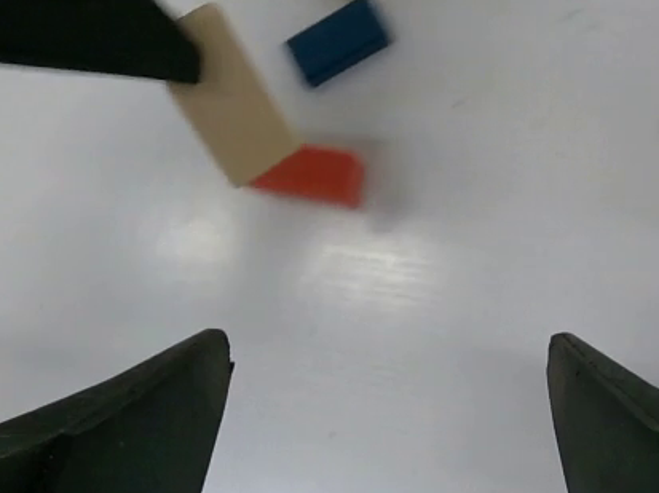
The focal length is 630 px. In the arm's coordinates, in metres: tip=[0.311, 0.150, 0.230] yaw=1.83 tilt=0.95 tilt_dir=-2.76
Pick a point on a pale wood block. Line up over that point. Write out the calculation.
Pale wood block: at (230, 110)
Spot straight below the gripper: (469, 326)
Gap right in the image ≈ -0.070 m
Gap up in the image ≈ 0.080 m
Image right, in the arm's axes = (cos(yaw), sin(yaw)) = (cos(1.83), sin(1.83)) = (-0.256, 0.967)
Image up, in the arm's axes = (-sin(yaw), cos(yaw)) = (-0.967, -0.256)
Move = gap right × image right + gap up × image up = -0.070 × (-0.256, 0.967) + 0.080 × (-0.967, -0.256) = (-0.059, -0.088) m
Goal = tip + move = (0.311, 0.150) + (-0.059, -0.088) = (0.252, 0.062) m
Length of the move = √((-0.059)² + (-0.088)²) = 0.106 m
Lined up to begin with (within 0.02 m)? 0.106 ≥ 0.02, so no
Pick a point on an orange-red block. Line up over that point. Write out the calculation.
Orange-red block: at (319, 174)
Spot straight below the gripper: (469, 326)
Gap right in the image ≈ -0.080 m
Gap up in the image ≈ 0.084 m
Image right, in the arm's axes = (cos(yaw), sin(yaw)) = (cos(1.83), sin(1.83)) = (-0.256, 0.967)
Image up, in the arm's axes = (-sin(yaw), cos(yaw)) = (-0.967, -0.256)
Move = gap right × image right + gap up × image up = -0.080 × (-0.256, 0.967) + 0.084 × (-0.967, -0.256) = (-0.061, -0.099) m
Goal = tip + move = (0.311, 0.150) + (-0.061, -0.099) = (0.250, 0.051) m
Length of the move = √((-0.061)² + (-0.099)²) = 0.116 m
Lined up to begin with (within 0.02 m)? 0.116 ≥ 0.02, so no
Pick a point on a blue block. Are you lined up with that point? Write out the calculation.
Blue block: at (348, 35)
Spot straight below the gripper: (469, 326)
Gap right in the image ≈ -0.069 m
Gap up in the image ≈ 0.170 m
Image right, in the arm's axes = (cos(yaw), sin(yaw)) = (cos(1.83), sin(1.83)) = (-0.256, 0.967)
Image up, in the arm's axes = (-sin(yaw), cos(yaw)) = (-0.967, -0.256)
Move = gap right × image right + gap up × image up = -0.069 × (-0.256, 0.967) + 0.170 × (-0.967, -0.256) = (-0.147, -0.110) m
Goal = tip + move = (0.311, 0.150) + (-0.147, -0.110) = (0.164, 0.040) m
Length of the move = √((-0.147)² + (-0.110)²) = 0.184 m
Lined up (within 0.02 m)? 0.184 ≥ 0.02, so no
